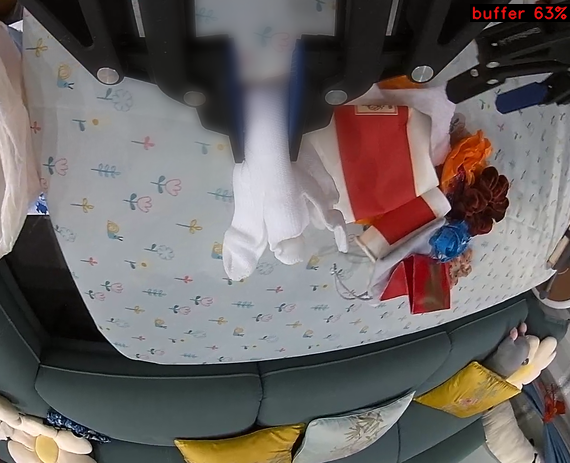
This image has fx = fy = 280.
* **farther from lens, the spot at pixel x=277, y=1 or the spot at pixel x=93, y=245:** the spot at pixel x=93, y=245
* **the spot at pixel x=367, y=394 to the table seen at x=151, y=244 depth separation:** 22 in
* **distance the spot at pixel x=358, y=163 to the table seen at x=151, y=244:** 7 in
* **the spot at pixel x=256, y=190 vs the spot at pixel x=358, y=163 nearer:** the spot at pixel x=256, y=190
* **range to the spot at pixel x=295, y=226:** 5 in
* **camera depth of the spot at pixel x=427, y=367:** 33 in
